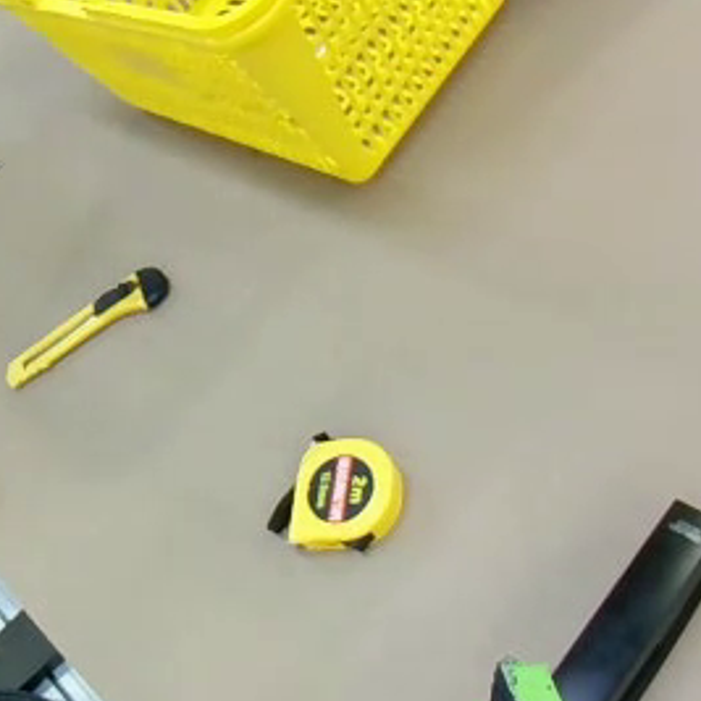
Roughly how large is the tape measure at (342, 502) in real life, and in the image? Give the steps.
Physical size ≈ 6.6 cm
Edges: (317, 550), (375, 441)
Size in pixels = √((375 - 317)² + (550 - 441)²) = 123 px
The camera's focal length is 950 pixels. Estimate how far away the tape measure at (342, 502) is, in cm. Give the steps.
Distance = focal length × physical size / size in pixels = 950 × 6.6 / 123 = 51.0 cm
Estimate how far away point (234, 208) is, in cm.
67.3
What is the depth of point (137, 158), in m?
0.761
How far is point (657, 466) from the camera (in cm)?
43.9
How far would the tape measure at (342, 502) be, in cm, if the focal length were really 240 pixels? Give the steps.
Distance = focal length × physical size / size in pixels = 240 × 6.6 / 123 = 12.9 cm
